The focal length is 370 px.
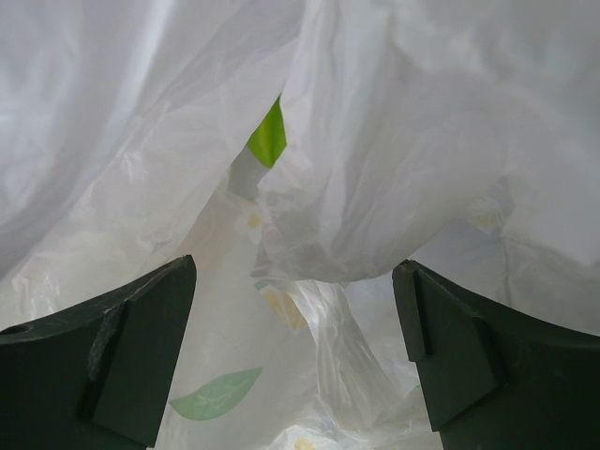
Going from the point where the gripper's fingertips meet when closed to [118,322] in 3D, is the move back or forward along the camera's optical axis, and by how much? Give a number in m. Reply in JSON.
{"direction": "back", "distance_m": 0.060}

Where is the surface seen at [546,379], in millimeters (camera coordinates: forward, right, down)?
(61, 41, 26)

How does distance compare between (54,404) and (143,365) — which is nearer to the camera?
(54,404)

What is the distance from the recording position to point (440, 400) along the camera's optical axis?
0.108m

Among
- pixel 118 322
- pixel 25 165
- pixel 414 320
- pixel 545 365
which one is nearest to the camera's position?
pixel 545 365

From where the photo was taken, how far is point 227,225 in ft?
1.066

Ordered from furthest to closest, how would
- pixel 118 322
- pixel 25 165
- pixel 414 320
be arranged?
pixel 25 165, pixel 414 320, pixel 118 322

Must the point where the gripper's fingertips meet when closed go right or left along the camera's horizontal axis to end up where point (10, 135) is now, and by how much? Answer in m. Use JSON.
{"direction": "left", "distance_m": 0.248}

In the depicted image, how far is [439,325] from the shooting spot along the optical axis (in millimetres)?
108

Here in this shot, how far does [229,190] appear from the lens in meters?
0.319

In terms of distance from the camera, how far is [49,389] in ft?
0.214

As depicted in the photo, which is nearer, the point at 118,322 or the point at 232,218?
the point at 118,322

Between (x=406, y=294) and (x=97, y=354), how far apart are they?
10.6cm

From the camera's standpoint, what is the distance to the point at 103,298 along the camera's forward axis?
3.94 inches

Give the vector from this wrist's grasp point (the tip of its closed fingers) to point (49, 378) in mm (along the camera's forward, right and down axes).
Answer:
(-84, -43, 10)

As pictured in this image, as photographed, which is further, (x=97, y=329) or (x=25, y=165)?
(x=25, y=165)

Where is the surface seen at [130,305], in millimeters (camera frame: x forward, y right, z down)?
(95, -45, 21)

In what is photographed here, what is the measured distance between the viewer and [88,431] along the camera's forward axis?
0.262ft

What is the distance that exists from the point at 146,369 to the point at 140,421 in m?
0.014

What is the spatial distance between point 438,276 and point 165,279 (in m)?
0.091

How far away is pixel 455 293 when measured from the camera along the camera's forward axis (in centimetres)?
10.4

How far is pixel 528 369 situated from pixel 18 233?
38.6 centimetres

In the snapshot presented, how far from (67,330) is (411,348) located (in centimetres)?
11.3

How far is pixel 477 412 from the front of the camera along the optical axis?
0.279 feet

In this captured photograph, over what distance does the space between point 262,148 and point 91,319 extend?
0.211 m

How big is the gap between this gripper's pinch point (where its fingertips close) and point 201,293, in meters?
0.209

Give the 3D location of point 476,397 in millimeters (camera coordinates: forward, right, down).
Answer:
(85, 41, 40)
